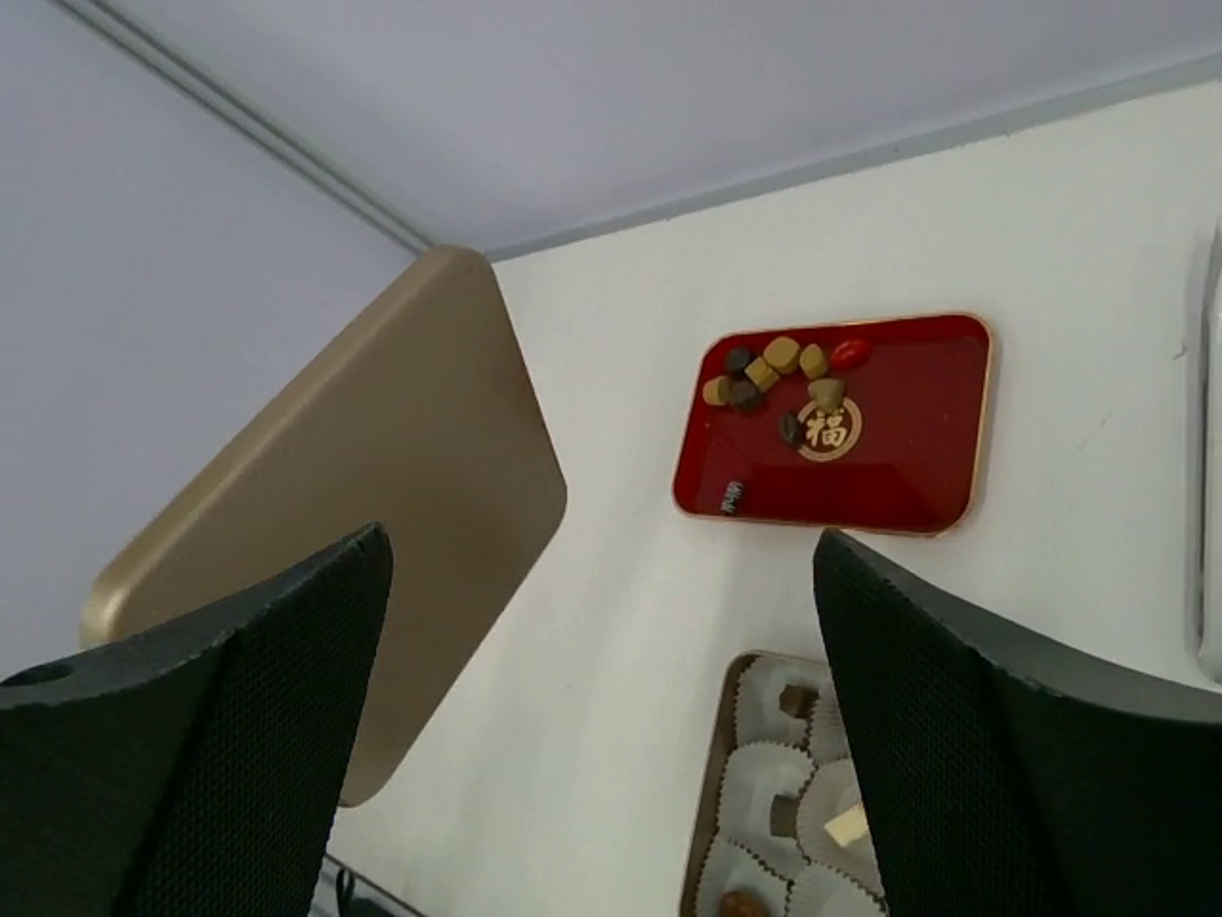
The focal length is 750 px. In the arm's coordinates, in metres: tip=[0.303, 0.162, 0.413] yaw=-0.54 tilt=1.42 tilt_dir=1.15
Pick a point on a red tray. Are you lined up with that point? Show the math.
Red tray: pixel (902, 472)
Spot straight below the gripper: (1026, 757)
Gap right in the image ≈ -0.034 m
Gap up in the image ≈ 0.192 m
Image right, in the arm's axes = (cos(yaw), sin(yaw)) = (cos(-0.54), sin(-0.54)) = (0.858, -0.514)
Image up, in the arm's axes = (-sin(yaw), cos(yaw)) = (0.514, 0.858)
Move = gap right × image right + gap up × image up = -0.034 × (0.858, -0.514) + 0.192 × (0.514, 0.858) = (0.070, 0.182) m
Goal = tip + move = (0.303, 0.162) + (0.070, 0.182) = (0.373, 0.344) m
Distance to move = √(0.070² + 0.182²) = 0.195 m
Lined up (within 0.02 m)? 0.195 ≥ 0.02, so no
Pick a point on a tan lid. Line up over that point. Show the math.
Tan lid: pixel (409, 428)
Spot straight below the gripper: (1026, 757)
Gap right in the image ≈ -0.110 m
Gap up in the image ≈ 0.081 m
Image right, in the arm's axes = (cos(yaw), sin(yaw)) = (cos(-0.54), sin(-0.54)) = (0.858, -0.514)
Image up, in the arm's axes = (-sin(yaw), cos(yaw)) = (0.514, 0.858)
Move = gap right × image right + gap up × image up = -0.110 × (0.858, -0.514) + 0.081 × (0.514, 0.858) = (-0.053, 0.126) m
Goal = tip + move = (0.303, 0.162) + (-0.053, 0.126) = (0.250, 0.288) m
Distance to move = √((-0.053)² + 0.126²) = 0.137 m
Lined up before the move (within 0.02 m)? 0.137 ≥ 0.02, so no
